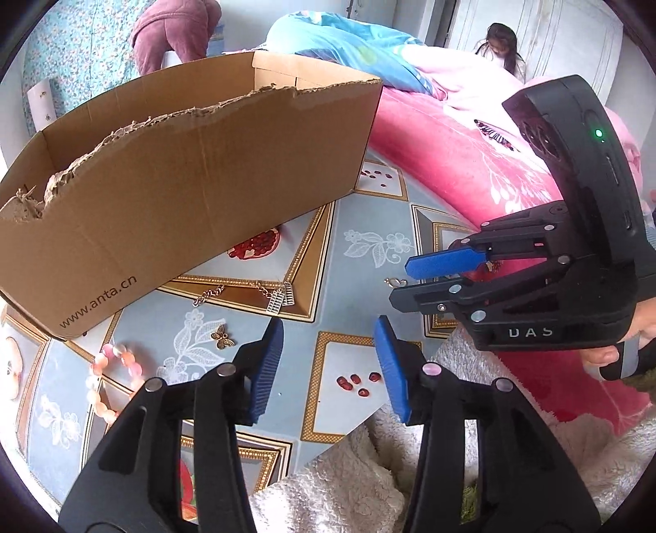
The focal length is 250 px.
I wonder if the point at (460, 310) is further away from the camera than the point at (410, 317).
no
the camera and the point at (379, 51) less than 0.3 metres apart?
no
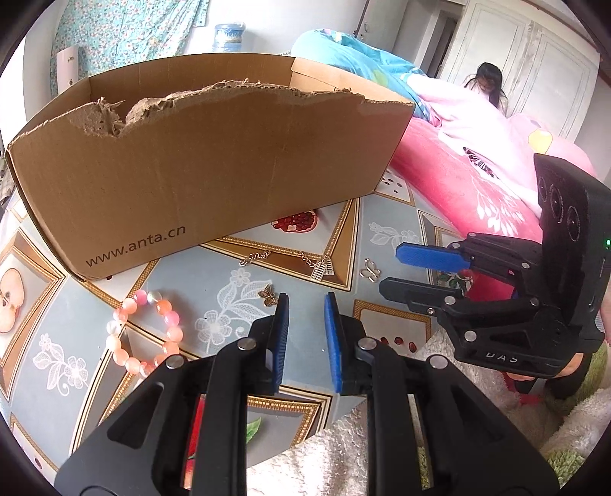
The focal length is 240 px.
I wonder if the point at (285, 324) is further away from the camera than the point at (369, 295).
no
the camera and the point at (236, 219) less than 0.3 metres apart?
yes
